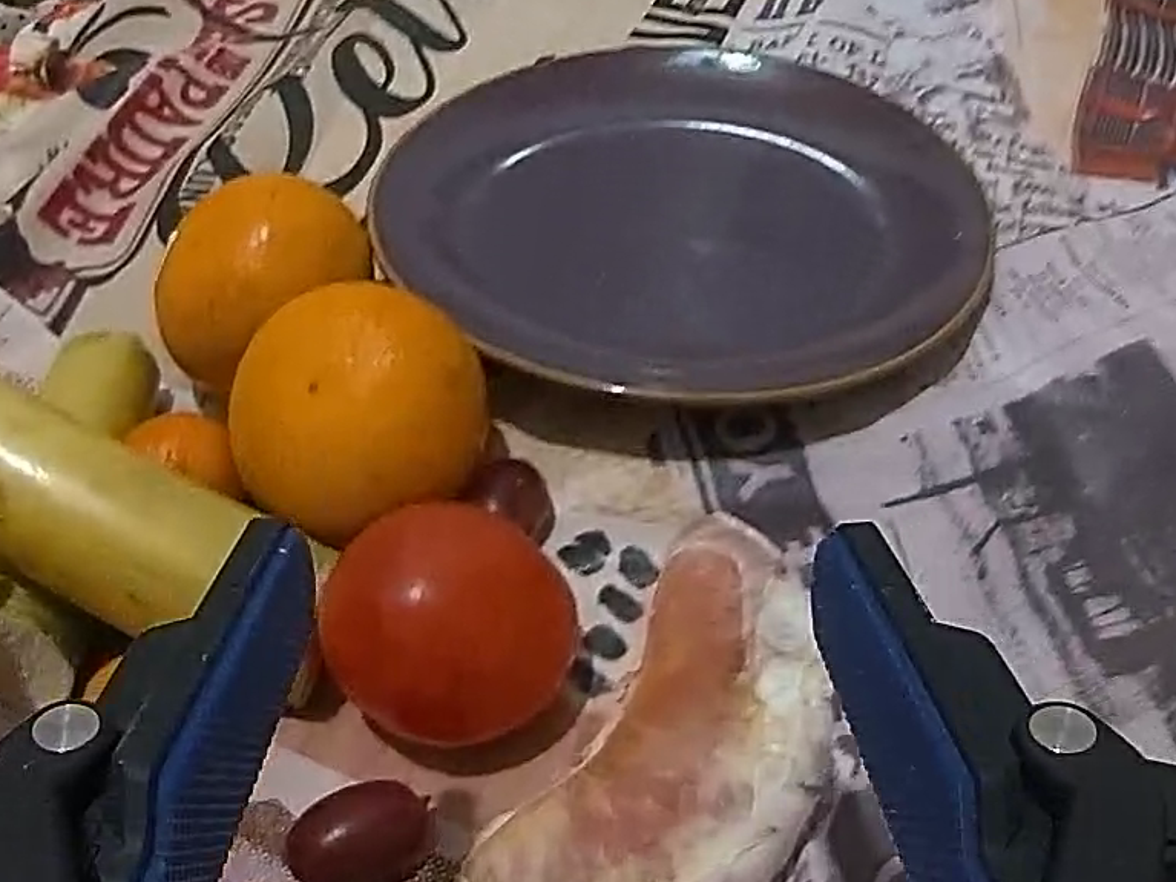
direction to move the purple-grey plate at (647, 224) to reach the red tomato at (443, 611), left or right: left
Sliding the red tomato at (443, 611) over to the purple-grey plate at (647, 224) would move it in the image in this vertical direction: up.
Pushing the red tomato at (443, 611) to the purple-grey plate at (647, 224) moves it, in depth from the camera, farther
